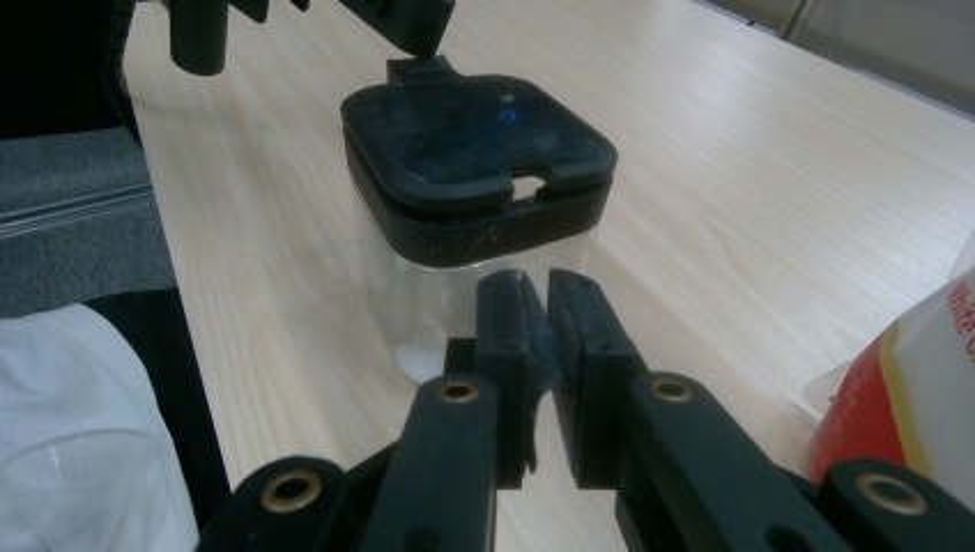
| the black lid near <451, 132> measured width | 7.3 centimetres |
